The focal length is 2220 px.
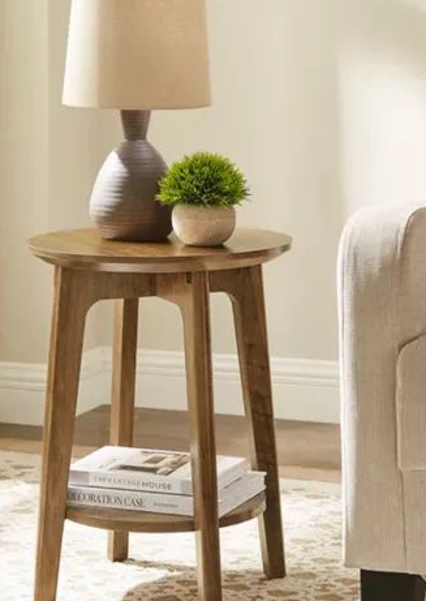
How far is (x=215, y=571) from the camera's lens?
3.49 m

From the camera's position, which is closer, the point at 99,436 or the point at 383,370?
the point at 383,370

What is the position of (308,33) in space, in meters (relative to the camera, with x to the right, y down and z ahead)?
(0.24, -0.66, 5.49)

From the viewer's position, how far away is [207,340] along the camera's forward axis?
11.5ft

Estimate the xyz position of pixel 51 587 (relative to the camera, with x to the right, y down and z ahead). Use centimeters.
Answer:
(-26, 46, 359)

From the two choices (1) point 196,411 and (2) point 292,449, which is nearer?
(1) point 196,411

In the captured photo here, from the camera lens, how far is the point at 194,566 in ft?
12.9

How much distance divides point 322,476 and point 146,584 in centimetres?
114

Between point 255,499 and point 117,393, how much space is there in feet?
1.16

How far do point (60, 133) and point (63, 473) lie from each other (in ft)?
7.10

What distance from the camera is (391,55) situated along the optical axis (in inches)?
212

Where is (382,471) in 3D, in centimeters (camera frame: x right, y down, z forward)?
(23, 23, 299)

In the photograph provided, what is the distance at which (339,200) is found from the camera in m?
5.54

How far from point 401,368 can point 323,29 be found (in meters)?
2.63

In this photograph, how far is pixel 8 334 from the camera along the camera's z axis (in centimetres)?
568

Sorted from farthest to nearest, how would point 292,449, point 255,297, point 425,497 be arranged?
point 292,449
point 255,297
point 425,497

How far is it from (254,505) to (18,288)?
2112 mm

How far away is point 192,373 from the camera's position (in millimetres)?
3469

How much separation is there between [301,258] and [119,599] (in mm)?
2073

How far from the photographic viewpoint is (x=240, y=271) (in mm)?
3673

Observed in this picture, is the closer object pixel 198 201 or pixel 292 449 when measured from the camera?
pixel 198 201

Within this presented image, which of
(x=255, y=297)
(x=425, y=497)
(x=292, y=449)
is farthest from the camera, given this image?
(x=292, y=449)

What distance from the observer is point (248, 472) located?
3.71 metres
